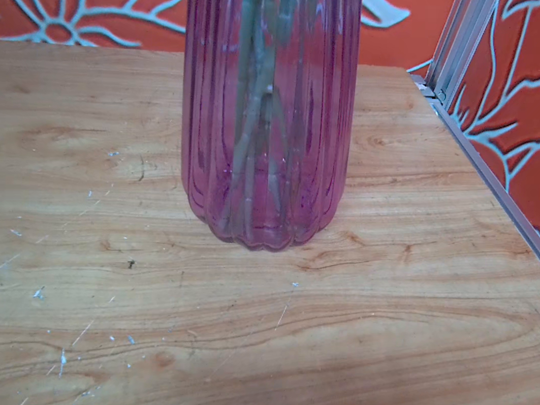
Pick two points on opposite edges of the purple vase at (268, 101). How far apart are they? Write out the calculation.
Actual size ≈ 9.0 cm
Opposite edges: (183, 97), (353, 105)
Size in pixels = sqrt((353 - 183)^2 + (105 - 97)^2) = 170 px
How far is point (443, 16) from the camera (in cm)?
42.1
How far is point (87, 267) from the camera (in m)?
0.20
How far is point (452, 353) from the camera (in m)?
0.20
